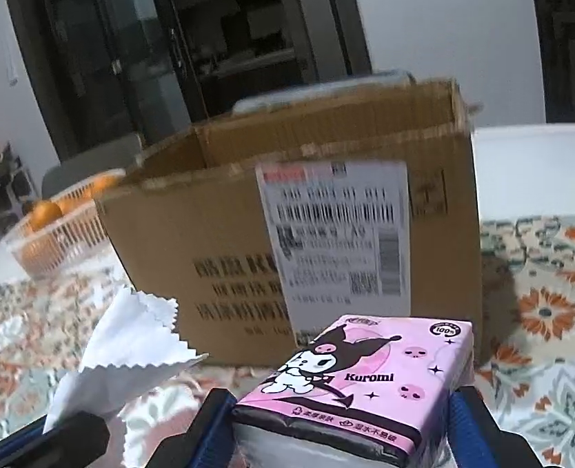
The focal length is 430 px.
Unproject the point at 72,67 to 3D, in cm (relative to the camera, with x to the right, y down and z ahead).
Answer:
(-106.0, -82.8, 177.6)

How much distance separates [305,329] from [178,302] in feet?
0.293

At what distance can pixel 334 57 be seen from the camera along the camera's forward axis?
59.00 inches

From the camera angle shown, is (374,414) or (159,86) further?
(159,86)

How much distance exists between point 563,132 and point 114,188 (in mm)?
597

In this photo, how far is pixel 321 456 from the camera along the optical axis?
0.290ft

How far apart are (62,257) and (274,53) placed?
3129 millimetres

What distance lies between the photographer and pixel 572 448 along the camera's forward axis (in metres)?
0.163

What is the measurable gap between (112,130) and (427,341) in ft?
6.813

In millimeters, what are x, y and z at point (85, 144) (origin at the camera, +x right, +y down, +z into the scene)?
(-1044, -477, 1991)

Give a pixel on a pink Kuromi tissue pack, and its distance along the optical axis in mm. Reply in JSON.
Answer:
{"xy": [356, 401], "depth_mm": 96}

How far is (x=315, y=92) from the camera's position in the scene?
72.9 centimetres

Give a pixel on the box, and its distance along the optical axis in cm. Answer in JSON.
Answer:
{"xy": [301, 221], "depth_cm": 21.4}

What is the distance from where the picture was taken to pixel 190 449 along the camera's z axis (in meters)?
0.082

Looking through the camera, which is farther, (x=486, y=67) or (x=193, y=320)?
(x=486, y=67)

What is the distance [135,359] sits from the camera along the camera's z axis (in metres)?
0.148

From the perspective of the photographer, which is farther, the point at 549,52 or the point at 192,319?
the point at 549,52

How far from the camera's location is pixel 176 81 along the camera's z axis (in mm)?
1694

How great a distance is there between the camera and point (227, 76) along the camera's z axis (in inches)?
136.50
